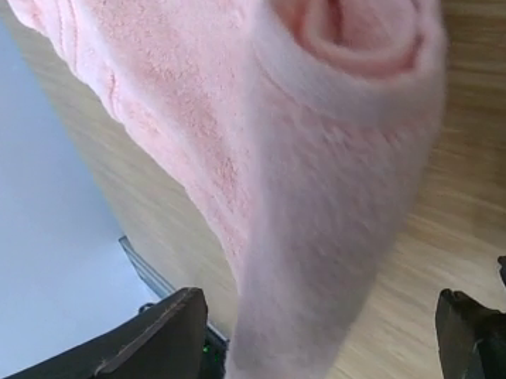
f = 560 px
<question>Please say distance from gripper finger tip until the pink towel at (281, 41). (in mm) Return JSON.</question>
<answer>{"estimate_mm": 74}</answer>
